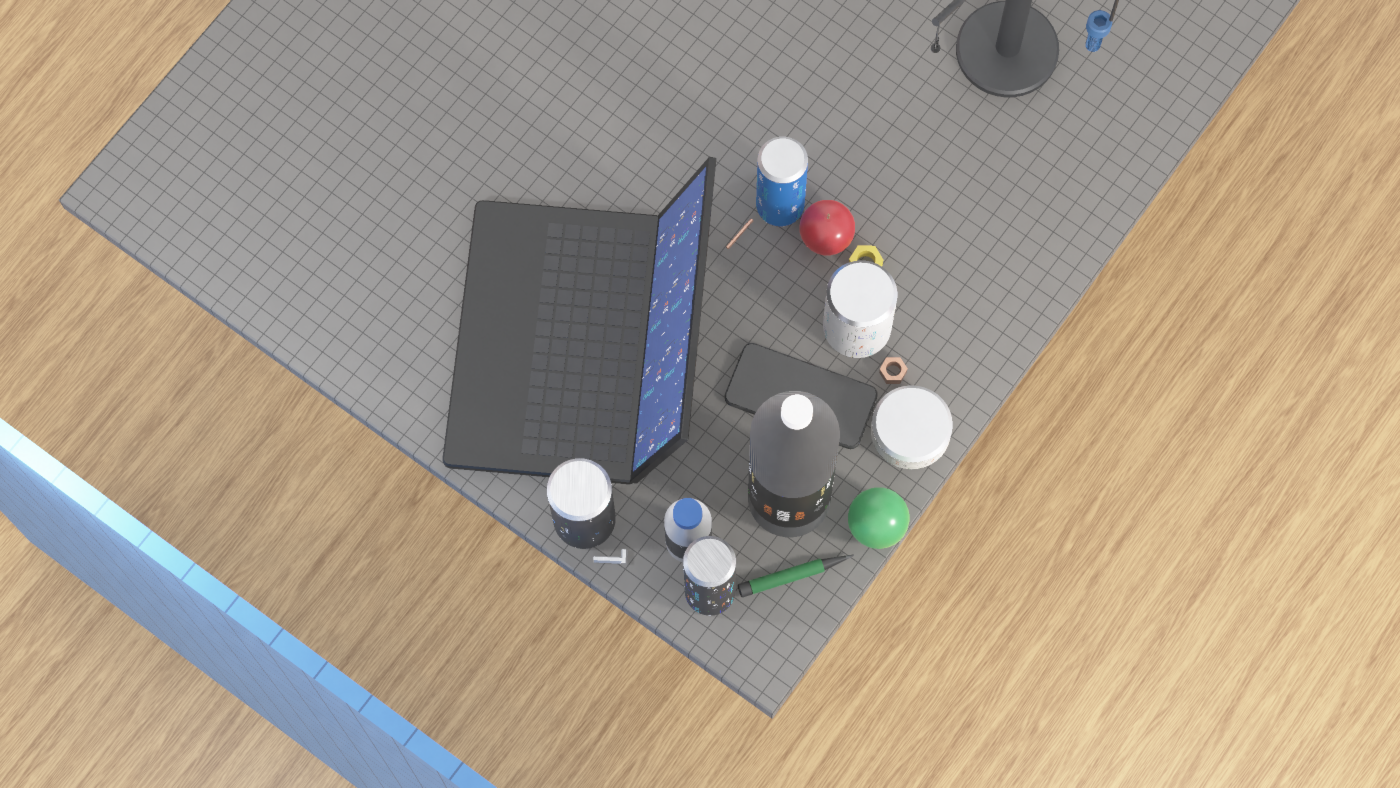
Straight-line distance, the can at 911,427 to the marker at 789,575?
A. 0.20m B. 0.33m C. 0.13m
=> A.
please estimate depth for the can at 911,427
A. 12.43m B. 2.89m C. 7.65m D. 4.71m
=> B.
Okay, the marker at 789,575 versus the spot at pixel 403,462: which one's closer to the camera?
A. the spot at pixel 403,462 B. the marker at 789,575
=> B.
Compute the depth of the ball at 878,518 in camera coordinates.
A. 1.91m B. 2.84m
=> B.
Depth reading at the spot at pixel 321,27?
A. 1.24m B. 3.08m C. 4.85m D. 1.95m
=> B.
